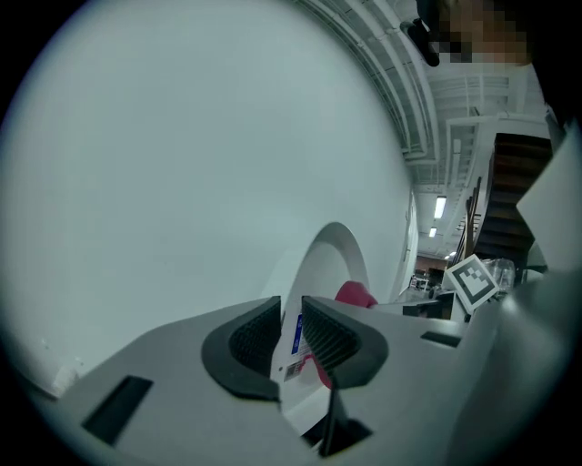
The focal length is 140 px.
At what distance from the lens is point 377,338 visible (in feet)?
0.16

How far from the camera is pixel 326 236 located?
0.941 ft

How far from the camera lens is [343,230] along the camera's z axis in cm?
30.5

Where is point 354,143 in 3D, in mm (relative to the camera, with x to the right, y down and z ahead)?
(298, -424, 550)

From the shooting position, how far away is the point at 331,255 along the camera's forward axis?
30.6 cm

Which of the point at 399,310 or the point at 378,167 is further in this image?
the point at 378,167

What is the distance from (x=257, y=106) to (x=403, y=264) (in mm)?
2865

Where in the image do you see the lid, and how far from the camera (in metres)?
(337, 264), 0.326 metres

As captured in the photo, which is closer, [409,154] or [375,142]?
[375,142]

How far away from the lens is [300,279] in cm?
23.1

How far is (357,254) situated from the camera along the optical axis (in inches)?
13.60

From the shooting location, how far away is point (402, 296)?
9.711 ft

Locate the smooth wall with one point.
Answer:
(182, 165)

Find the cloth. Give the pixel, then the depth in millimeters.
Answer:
[354, 296], 187 millimeters

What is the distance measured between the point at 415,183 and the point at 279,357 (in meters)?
3.45

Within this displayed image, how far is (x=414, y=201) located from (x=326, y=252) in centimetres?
318.5

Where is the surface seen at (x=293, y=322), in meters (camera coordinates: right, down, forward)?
(0.003, 0.152, 0.207)

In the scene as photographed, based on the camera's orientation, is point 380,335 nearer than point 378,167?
Yes

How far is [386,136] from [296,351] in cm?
155.7

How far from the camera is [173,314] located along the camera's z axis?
0.566 ft
